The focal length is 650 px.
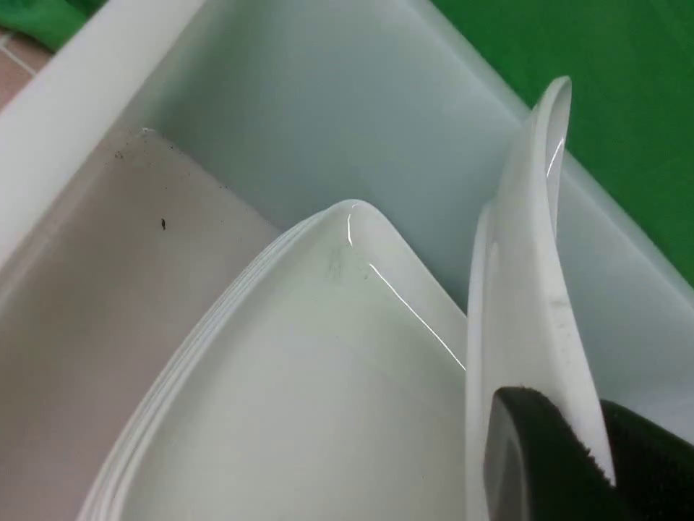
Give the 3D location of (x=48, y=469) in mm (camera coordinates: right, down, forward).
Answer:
(-113, 79, 241)

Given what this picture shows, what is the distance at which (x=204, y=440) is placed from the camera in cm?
24.6

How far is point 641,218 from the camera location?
1.185ft

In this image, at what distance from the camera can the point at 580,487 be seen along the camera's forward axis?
87mm

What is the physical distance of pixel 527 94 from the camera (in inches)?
12.61

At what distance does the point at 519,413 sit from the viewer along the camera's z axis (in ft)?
0.350

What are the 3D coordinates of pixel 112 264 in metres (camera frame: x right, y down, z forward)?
(-0.107, 0.002, 0.293)

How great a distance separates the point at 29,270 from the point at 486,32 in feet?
0.743

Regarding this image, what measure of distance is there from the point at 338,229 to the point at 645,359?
0.199 m

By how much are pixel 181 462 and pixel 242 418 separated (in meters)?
0.034

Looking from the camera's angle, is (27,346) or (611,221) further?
(611,221)

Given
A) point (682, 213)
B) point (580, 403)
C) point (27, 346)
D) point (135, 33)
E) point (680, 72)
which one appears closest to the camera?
point (580, 403)

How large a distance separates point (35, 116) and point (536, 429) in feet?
0.384

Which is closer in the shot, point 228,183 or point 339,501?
point 339,501

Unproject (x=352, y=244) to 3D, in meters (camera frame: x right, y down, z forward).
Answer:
(0.003, -0.008, 0.320)

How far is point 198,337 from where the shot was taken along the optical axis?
0.812 ft

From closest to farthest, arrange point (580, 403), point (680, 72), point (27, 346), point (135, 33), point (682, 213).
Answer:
point (580, 403) < point (135, 33) < point (27, 346) < point (680, 72) < point (682, 213)

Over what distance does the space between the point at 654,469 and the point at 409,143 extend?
0.771ft

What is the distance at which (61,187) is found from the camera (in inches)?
5.40

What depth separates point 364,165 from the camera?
12.81 inches

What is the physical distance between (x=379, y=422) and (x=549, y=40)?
19.2 cm

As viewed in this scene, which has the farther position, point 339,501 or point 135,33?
point 339,501

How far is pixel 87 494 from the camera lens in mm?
246
